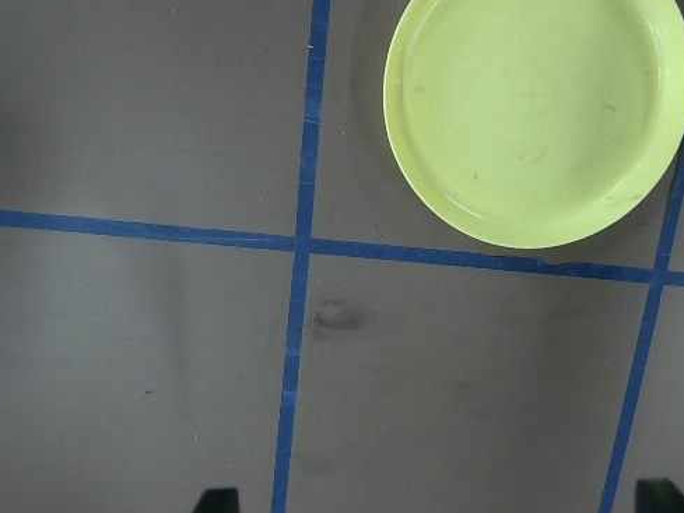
Query: Give the pixel coordinates of the yellow plate.
Result: <539, 81>
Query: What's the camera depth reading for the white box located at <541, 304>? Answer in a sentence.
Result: I don't see the white box anywhere in the frame.
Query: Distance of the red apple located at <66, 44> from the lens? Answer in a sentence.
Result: I can't tell, because I don't see any red apple.
